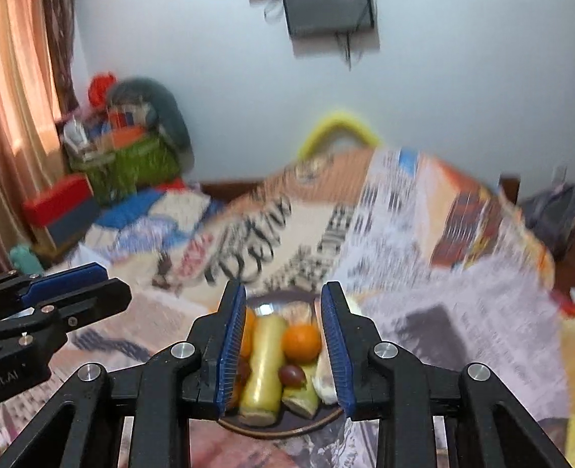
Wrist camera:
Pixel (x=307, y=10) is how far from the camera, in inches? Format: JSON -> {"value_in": 43.8}
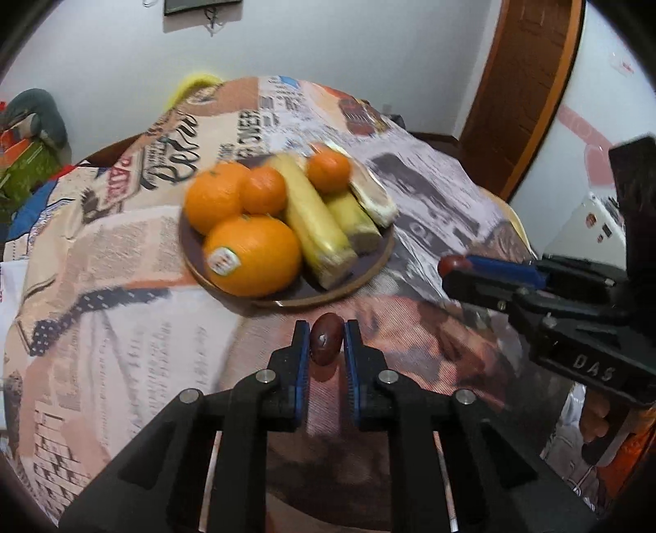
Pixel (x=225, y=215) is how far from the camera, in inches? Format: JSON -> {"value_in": 6.3}
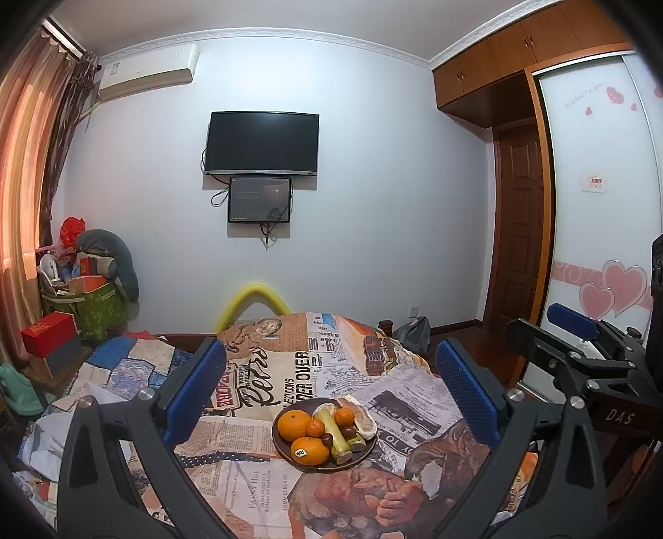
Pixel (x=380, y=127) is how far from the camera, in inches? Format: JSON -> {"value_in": 66.0}
